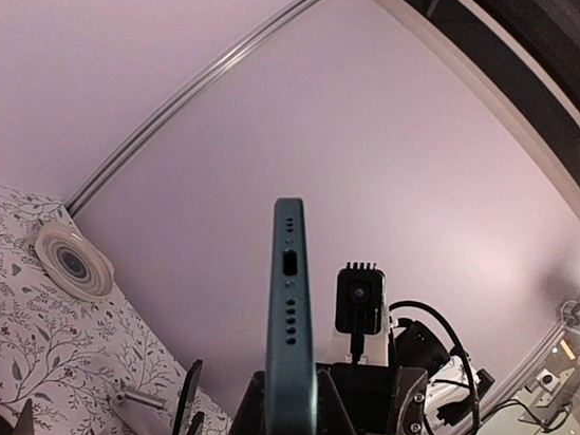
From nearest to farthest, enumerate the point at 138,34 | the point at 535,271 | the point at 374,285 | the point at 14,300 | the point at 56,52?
the point at 374,285, the point at 14,300, the point at 56,52, the point at 138,34, the point at 535,271

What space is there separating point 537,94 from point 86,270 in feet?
8.99

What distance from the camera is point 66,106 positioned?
0.55 metres

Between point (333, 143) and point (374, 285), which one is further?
point (333, 143)

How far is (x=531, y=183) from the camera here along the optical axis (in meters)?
0.74

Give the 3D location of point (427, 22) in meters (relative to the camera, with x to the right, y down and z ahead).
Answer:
(0.980, -1.377, 2.175)

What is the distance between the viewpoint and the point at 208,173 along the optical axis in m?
0.78

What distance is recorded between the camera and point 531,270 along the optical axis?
0.72 meters

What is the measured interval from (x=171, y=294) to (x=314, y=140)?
462 mm

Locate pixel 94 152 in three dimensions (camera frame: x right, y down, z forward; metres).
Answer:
(-0.437, -0.142, 0.715)

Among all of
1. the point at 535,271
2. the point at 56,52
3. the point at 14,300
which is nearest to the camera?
the point at 14,300

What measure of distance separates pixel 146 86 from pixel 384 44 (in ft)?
1.86

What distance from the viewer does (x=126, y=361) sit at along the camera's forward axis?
1.793ft

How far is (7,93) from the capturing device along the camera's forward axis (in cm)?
42.0

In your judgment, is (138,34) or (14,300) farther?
(138,34)

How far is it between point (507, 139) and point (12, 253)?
3.453ft

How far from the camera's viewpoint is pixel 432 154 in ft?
2.50

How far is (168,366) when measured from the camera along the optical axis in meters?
0.65

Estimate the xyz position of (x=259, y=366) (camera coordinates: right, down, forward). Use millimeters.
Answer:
(-66, 322, 730)

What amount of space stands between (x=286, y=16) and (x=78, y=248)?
717mm

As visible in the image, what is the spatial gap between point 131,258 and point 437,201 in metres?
0.70

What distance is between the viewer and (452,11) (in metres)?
2.15

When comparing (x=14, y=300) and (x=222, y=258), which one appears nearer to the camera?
(x=14, y=300)
